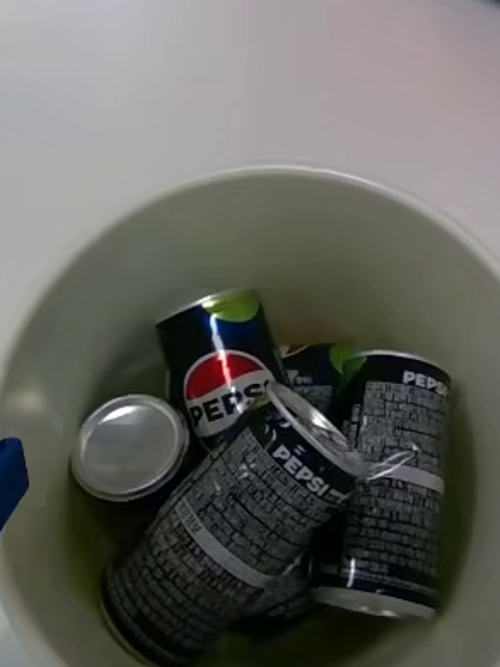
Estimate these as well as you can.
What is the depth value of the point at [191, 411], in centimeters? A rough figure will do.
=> 31 centimeters
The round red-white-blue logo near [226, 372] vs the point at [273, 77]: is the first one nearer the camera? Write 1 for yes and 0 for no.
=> 1
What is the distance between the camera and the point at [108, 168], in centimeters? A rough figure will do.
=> 52 centimeters
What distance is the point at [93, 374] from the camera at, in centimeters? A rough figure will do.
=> 31 centimeters
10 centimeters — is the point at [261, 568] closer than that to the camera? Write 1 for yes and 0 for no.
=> 0
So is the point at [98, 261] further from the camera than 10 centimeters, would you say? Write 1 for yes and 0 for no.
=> 1
